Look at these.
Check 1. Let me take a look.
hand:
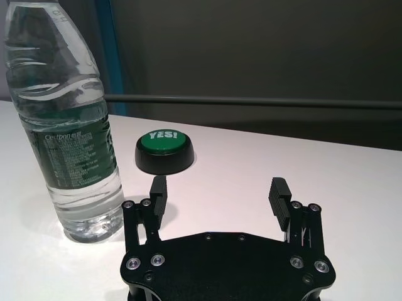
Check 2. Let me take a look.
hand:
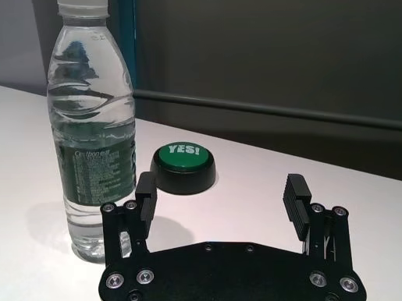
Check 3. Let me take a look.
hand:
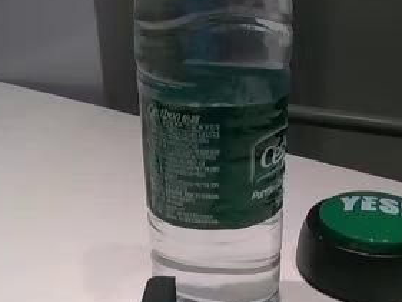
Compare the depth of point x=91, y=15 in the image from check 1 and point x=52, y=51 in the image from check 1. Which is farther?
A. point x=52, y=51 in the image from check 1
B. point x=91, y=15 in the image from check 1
B
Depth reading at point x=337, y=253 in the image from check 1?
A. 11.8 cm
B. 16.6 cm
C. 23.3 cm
C
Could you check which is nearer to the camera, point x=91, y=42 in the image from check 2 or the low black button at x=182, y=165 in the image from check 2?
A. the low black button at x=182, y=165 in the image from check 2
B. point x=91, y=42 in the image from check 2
B
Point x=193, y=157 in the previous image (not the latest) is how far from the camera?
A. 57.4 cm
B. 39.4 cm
B
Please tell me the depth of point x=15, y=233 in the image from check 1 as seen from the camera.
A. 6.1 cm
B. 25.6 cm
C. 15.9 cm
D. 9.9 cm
B
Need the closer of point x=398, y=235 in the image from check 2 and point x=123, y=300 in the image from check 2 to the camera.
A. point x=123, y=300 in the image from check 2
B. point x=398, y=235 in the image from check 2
A
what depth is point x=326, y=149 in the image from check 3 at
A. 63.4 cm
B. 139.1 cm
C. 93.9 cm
C
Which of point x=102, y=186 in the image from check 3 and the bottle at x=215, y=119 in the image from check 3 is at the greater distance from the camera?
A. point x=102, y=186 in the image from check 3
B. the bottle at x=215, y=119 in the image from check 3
A
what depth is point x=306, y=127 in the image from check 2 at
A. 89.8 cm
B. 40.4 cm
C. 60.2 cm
A
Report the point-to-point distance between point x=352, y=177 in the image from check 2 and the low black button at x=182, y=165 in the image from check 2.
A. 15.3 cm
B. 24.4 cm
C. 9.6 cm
B
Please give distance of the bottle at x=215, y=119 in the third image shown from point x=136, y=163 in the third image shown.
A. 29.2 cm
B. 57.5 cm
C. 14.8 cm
A
